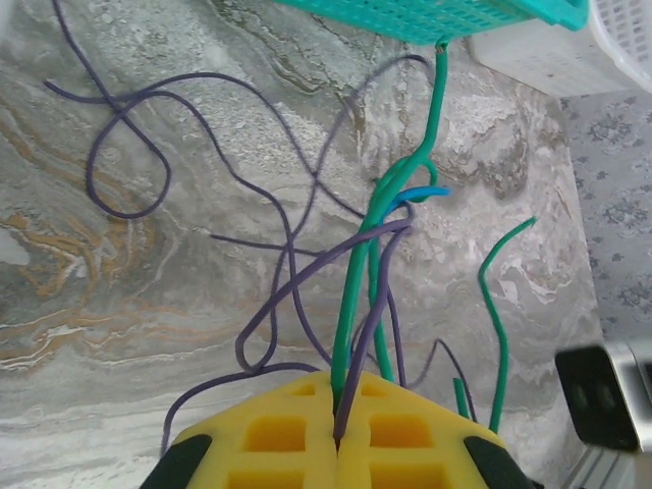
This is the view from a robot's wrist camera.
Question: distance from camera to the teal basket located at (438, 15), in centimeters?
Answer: roughly 23.6cm

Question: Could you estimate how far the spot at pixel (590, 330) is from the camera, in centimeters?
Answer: roughly 48.3cm

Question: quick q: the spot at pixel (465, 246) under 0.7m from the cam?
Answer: yep

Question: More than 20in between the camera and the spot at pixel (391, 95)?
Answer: nope

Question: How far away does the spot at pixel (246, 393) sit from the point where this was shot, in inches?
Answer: roughly 7.2in

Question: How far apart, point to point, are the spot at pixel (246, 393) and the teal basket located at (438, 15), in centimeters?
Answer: roughly 23.6cm

